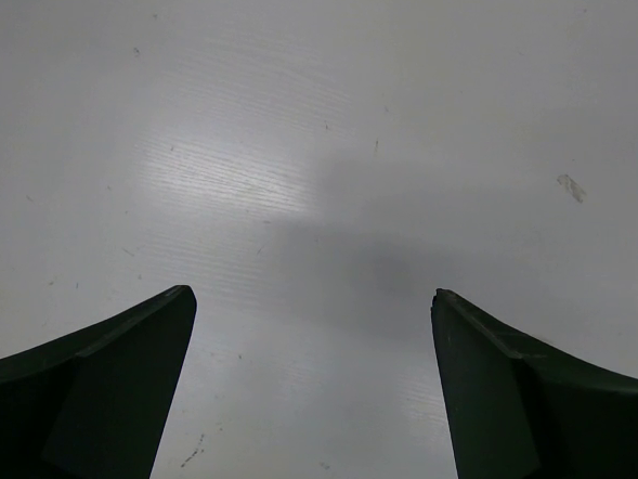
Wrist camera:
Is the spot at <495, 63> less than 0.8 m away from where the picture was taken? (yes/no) Yes.
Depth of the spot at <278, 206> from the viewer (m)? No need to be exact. 0.37 m.
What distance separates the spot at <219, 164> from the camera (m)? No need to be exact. 0.37 m.
